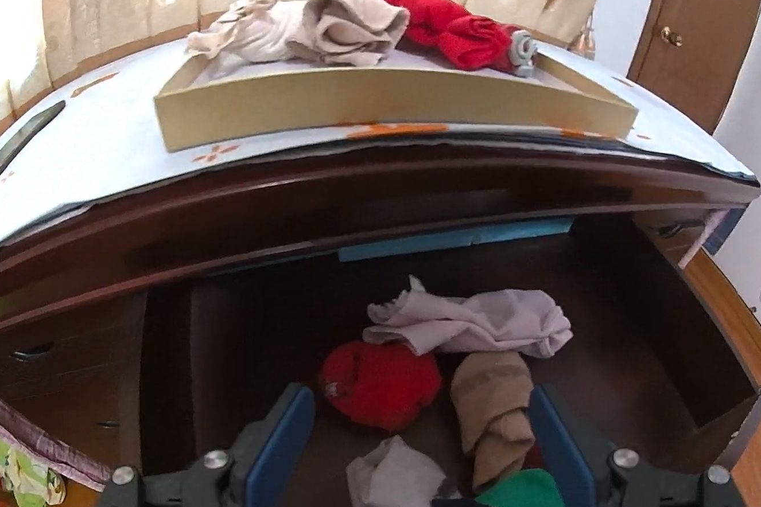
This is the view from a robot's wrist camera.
Prompt: will need to grip the red garment at pixel (380,385), how wide is it
Use meters.
Response: Around 0.071m

Prompt: Tell me how far into the scene the beige garment at pixel (492,385) sits, measured from the camera. Use meters.
Response: Around 0.204m

